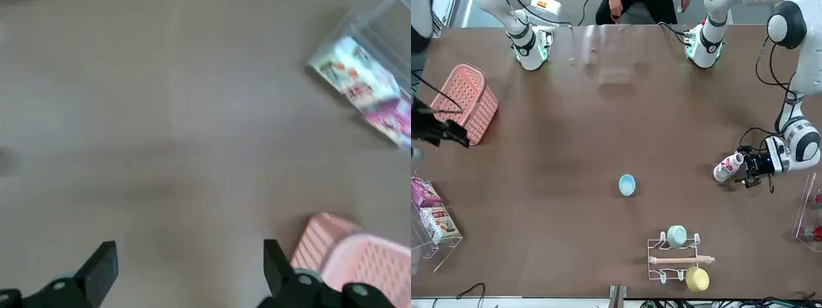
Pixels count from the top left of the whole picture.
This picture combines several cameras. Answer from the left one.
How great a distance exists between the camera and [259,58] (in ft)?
1.90

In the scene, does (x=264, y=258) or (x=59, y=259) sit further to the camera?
(x=59, y=259)

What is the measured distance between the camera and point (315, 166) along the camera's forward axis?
61.6 cm

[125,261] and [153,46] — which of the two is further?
[125,261]

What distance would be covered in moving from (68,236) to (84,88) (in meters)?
0.38

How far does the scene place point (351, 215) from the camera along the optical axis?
0.64m

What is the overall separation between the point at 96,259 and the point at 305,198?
1.958 ft

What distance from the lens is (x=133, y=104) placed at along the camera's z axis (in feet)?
1.94

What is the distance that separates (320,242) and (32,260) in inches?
28.16

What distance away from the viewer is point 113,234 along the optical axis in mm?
637

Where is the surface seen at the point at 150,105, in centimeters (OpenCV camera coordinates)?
(-13.3, -11.8, 59.3)

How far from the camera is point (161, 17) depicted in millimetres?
566

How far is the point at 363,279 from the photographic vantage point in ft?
2.00

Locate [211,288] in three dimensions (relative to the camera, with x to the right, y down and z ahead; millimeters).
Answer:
(12, 357, 661)

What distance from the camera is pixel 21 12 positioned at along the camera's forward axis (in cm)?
56.3

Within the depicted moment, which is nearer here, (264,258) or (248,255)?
(264,258)

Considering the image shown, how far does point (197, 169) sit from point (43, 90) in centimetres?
41.4
